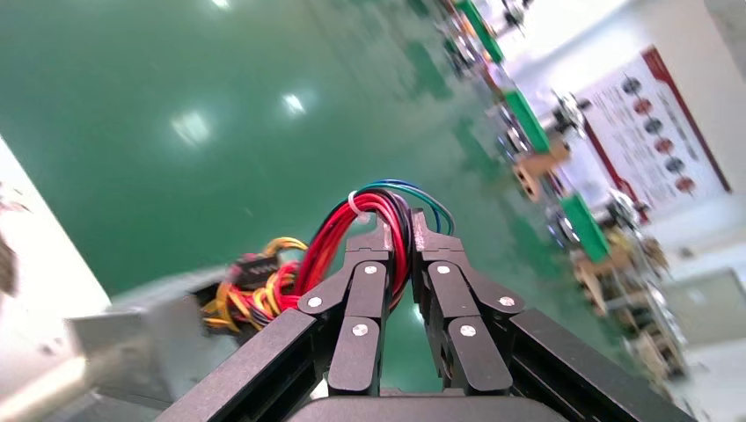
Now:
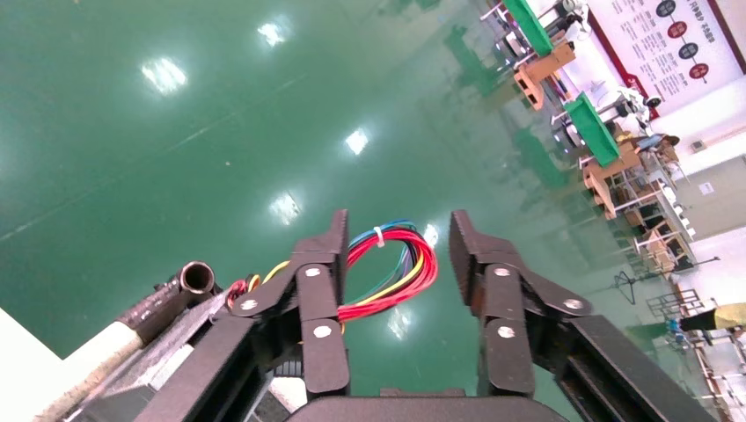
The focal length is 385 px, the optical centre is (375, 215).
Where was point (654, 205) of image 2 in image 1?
[643, 306]
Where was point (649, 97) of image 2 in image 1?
[638, 201]
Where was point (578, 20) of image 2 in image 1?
[573, 126]
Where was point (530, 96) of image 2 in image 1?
[528, 188]
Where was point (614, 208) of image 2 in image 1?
[604, 304]
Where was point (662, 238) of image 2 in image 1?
[653, 342]
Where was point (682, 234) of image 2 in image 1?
[672, 340]
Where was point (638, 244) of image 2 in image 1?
[628, 344]
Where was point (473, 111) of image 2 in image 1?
[472, 194]
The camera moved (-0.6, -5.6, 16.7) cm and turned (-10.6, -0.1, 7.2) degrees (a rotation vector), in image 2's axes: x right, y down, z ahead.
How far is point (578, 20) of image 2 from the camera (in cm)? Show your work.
Match in image 1: (573, 126)
Lens distortion: small
Corrected for the turn = (573, 126) rotated by (10.6, 0.1, -7.2) degrees = (569, 20)
Disparity in x = 569 - 578 = -9 px, too small to triangulate
Depth ≈ 456.0 cm
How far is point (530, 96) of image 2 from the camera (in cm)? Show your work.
Match in image 1: (528, 188)
Lens distortion: small
Corrected for the turn = (528, 188) rotated by (10.6, 0.1, -7.2) degrees = (525, 95)
Disparity in x = 525 - 530 = -5 px, too small to triangulate
Depth ≈ 444.4 cm
